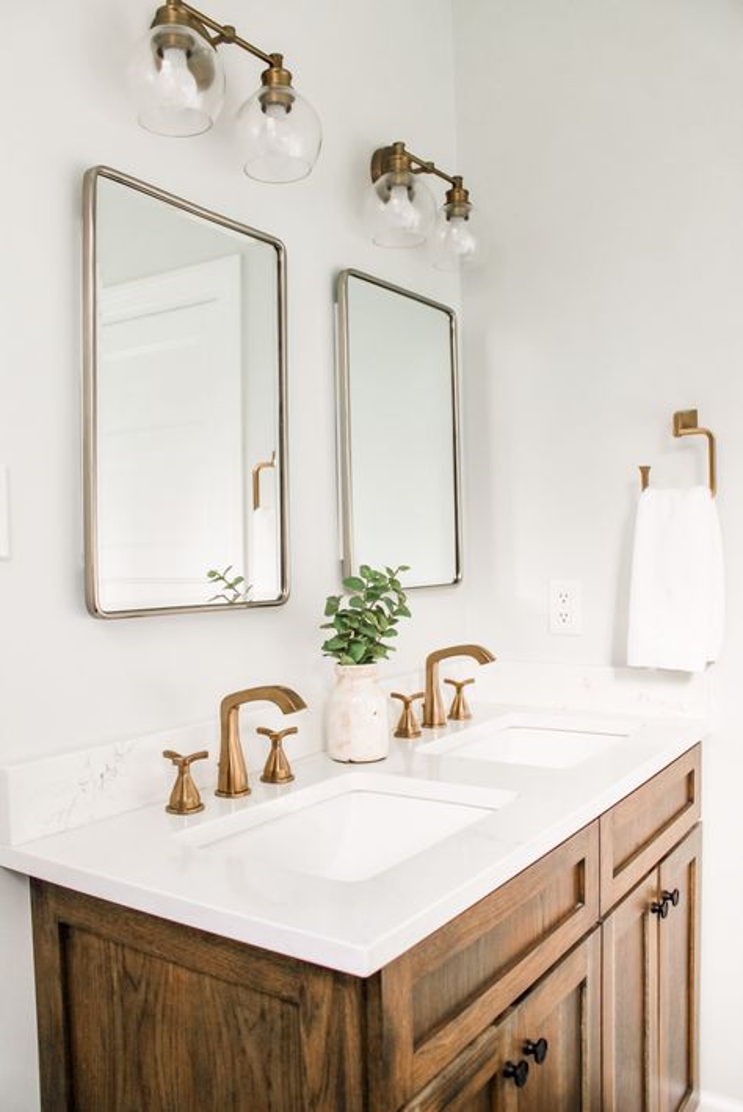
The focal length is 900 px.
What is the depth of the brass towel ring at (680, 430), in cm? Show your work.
Edge pixels: (696, 410), (642, 490)
Actual size ~ 19.5 cm
Size in pixels = sqrt((696 - 642)**2 + (490 - 410)**2) = 97 px
Distance from the camera = focal length * actual size / size in pixels = 900 * 19.5 / 97 = 180.9 cm
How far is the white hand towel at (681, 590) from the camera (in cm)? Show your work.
Edge pixels: (681, 488), (673, 671)
Actual size ~ 36.4 cm
Size in pixels = sqrt((681 - 673)**2 + (671 - 488)**2) = 183 px
Distance from the camera = focal length * actual size / size in pixels = 900 * 36.4 / 183 = 179.0 cm
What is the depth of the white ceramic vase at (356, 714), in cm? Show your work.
Edge pixels: (357, 665), (357, 763)
Actual size ~ 16.9 cm
Size in pixels = 763 - 665 = 98 px
Distance from the camera = focal length * actual size / size in pixels = 900 * 16.9 / 98 = 155.2 cm
